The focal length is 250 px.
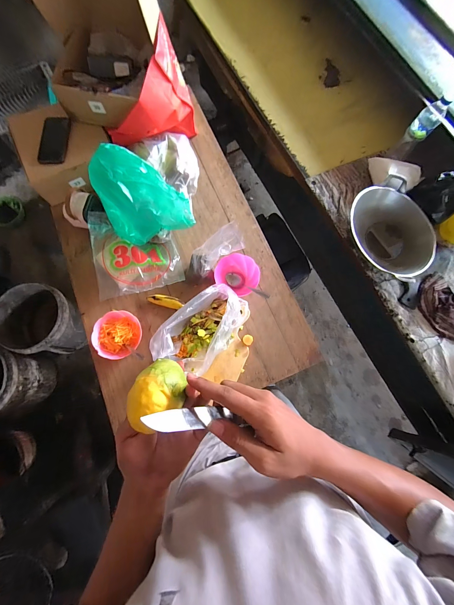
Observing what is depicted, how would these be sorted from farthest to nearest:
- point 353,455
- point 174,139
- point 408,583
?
1. point 174,139
2. point 353,455
3. point 408,583

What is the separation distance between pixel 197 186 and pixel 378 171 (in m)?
0.625

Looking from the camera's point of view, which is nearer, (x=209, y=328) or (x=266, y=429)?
(x=266, y=429)

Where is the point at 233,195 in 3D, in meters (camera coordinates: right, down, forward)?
(0.023, -0.359, 0.851)

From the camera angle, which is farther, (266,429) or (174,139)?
(174,139)

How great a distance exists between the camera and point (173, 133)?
2.735 feet

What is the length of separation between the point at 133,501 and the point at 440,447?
1328 mm

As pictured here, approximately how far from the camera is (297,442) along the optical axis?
0.276 metres

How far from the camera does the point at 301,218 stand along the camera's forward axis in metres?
1.316

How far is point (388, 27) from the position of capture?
883 mm

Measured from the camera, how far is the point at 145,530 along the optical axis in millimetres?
318

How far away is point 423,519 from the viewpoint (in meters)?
0.287

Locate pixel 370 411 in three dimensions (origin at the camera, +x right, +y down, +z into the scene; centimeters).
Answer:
(80.4, 61.5, 142.8)

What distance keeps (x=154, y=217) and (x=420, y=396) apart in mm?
1249

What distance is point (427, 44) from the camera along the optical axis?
2.910ft

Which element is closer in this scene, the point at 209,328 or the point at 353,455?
the point at 353,455

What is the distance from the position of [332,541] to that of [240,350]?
48.9cm

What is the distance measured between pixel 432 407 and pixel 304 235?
3.120ft

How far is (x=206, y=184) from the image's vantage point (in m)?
0.864

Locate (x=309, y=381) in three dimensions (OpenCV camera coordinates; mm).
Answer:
(476, 453, 1464)

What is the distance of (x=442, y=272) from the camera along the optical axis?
2.678ft

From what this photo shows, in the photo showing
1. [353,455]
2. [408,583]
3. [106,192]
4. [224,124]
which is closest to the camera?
[408,583]

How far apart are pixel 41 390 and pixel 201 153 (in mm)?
1403
